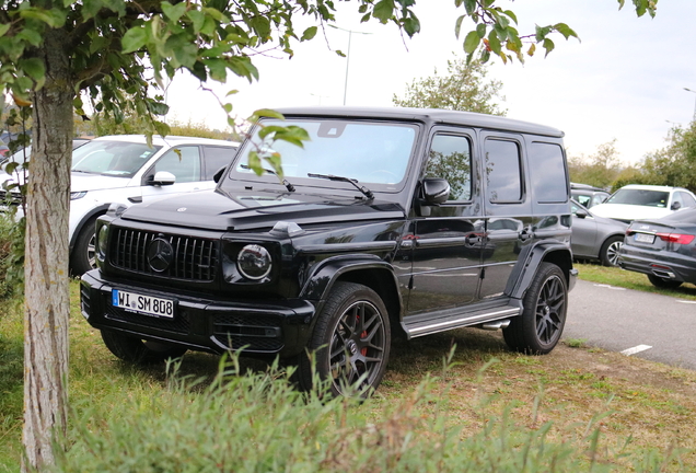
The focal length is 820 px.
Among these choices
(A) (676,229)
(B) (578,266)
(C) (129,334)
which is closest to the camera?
(C) (129,334)

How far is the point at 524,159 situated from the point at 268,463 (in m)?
5.42

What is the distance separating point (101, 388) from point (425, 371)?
2.49 m

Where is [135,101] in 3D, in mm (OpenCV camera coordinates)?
(-1072, -681, 4148)

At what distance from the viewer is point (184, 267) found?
194 inches

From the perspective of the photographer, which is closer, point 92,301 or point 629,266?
point 92,301

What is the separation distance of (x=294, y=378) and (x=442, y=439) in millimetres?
2623

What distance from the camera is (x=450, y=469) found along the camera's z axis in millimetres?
2338

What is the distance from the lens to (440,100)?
122 feet

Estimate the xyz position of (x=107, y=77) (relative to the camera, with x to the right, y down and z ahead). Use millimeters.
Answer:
(-1127, -747, 3865)

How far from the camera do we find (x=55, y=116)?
353cm

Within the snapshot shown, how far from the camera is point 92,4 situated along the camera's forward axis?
2721 mm

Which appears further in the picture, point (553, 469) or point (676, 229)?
point (676, 229)

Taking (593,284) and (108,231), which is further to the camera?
(593,284)

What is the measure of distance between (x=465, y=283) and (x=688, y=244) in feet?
24.4

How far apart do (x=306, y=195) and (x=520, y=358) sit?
8.57 ft

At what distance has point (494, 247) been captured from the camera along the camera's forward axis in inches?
260

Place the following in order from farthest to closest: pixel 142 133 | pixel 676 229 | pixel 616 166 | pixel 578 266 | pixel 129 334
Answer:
pixel 616 166, pixel 578 266, pixel 676 229, pixel 129 334, pixel 142 133

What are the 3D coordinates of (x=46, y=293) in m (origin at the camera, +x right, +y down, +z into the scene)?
(-1.31, 0.25, 3.59)

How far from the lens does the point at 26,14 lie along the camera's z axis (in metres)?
2.42

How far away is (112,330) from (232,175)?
1738 mm

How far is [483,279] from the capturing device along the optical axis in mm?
6562

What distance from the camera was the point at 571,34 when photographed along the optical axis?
11.0 feet
